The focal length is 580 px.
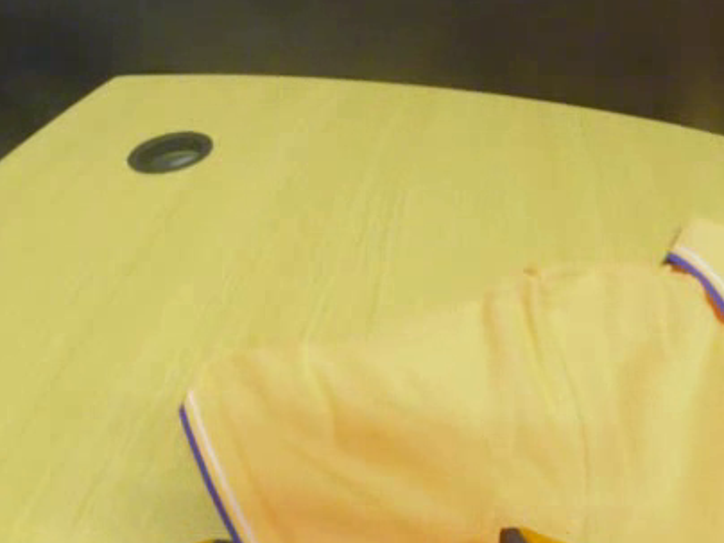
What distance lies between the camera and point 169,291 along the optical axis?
0.549ft

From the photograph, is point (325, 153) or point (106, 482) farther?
point (325, 153)

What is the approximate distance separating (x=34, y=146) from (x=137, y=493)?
205 millimetres

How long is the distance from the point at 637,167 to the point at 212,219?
179 mm

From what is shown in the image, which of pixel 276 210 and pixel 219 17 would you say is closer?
pixel 276 210

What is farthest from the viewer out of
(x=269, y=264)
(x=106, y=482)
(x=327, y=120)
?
(x=327, y=120)

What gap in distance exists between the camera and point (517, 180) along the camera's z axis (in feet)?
0.717

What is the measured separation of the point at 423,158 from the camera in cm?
22.8

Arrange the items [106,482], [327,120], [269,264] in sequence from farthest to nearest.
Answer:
[327,120] > [269,264] > [106,482]

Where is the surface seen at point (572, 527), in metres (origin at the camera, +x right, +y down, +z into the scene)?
(0.048, 0.066, 0.112)

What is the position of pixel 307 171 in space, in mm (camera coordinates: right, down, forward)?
(-21, -45, 219)

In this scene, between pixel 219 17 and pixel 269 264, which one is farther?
pixel 219 17

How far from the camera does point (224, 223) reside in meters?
0.193

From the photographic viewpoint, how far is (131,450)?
125mm

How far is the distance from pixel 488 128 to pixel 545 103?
51 millimetres

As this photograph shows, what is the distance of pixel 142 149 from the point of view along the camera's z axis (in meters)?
0.230

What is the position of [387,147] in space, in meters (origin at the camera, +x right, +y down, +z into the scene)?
(0.011, -0.059, 0.235)

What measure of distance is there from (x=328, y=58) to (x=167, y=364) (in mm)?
219

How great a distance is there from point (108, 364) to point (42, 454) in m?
0.034

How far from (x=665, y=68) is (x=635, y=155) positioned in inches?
2.44

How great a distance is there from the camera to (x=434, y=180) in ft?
0.711

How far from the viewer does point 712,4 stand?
0.210 metres

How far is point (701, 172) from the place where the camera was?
0.228 metres
